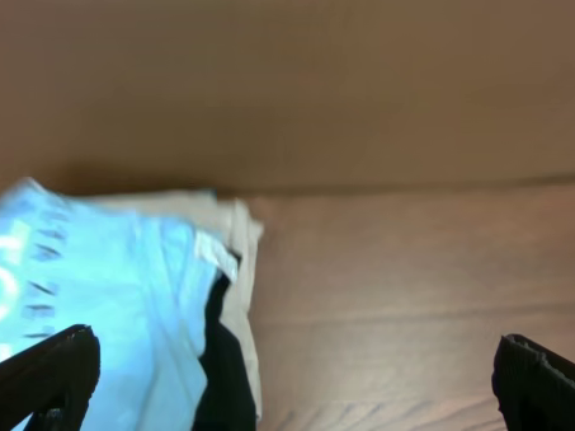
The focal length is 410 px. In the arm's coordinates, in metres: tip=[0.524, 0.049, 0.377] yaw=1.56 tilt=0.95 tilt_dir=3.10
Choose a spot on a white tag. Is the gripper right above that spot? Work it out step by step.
White tag: pixel (210, 248)
Going straight down, the gripper lands at: (280, 406)
Offset right in the image ≈ -0.064 m
Offset up in the image ≈ 0.112 m
Image right, in the arm's axes = (cos(yaw), sin(yaw)) = (cos(1.56), sin(1.56)) = (0.011, 1.000)
Image up, in the arm's axes = (-sin(yaw), cos(yaw)) = (-1.000, 0.011)
Move = offset right × image right + offset up × image up = -0.064 × (0.011, 1.000) + 0.112 × (-1.000, 0.011) = (-0.113, -0.063) m
Target = tip + move = (0.524, 0.049) + (-0.113, -0.063) = (0.411, -0.014) m
Distance to move = √((-0.113)² + (-0.063)²) = 0.129 m
Lined up (within 0.02 m)? 0.129 ≥ 0.02, so no
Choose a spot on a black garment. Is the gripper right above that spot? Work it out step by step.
Black garment: pixel (226, 410)
Going straight down, the gripper lands at: (280, 406)
Offset right in the image ≈ -0.045 m
Offset up in the image ≈ -0.006 m
Image right, in the arm's axes = (cos(yaw), sin(yaw)) = (cos(1.56), sin(1.56)) = (0.011, 1.000)
Image up, in the arm's axes = (-sin(yaw), cos(yaw)) = (-1.000, 0.011)
Move = offset right × image right + offset up × image up = -0.045 × (0.011, 1.000) + (-0.006) × (-1.000, 0.011) = (0.006, -0.045) m
Target = tip + move = (0.524, 0.049) + (0.006, -0.045) = (0.530, 0.004) m
Distance to move = √(0.006² + (-0.045)²) = 0.045 m
Lined up (within 0.02 m)? 0.045 ≥ 0.02, so no
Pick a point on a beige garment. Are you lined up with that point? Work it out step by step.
Beige garment: pixel (224, 219)
Going straight down, the gripper lands at: (280, 406)
Offset right in the image ≈ -0.069 m
Offset up in the image ≈ 0.182 m
Image right, in the arm's axes = (cos(yaw), sin(yaw)) = (cos(1.56), sin(1.56)) = (0.011, 1.000)
Image up, in the arm's axes = (-sin(yaw), cos(yaw)) = (-1.000, 0.011)
Move = offset right × image right + offset up × image up = -0.069 × (0.011, 1.000) + 0.182 × (-1.000, 0.011) = (-0.183, -0.067) m
Target = tip + move = (0.524, 0.049) + (-0.183, -0.067) = (0.341, -0.018) m
Distance to move = √((-0.183)² + (-0.067)²) = 0.195 m
Lined up (within 0.02 m)? 0.195 ≥ 0.02, so no
